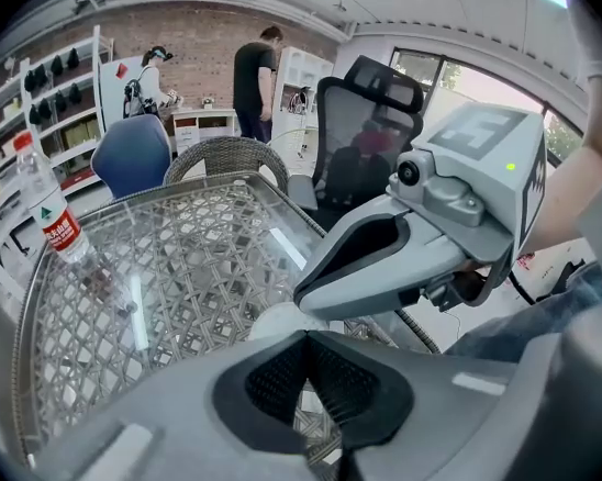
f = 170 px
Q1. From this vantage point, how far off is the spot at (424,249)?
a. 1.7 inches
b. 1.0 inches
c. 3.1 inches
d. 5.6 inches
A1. c

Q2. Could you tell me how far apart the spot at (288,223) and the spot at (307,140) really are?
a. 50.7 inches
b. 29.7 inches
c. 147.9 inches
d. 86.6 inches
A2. c

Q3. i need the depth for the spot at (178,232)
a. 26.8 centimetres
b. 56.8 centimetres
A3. a

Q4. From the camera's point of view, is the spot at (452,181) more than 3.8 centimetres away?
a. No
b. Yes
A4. b

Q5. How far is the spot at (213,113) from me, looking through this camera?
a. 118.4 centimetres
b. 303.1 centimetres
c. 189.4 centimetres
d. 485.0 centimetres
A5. c

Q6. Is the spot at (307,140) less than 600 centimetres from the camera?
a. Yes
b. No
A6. a

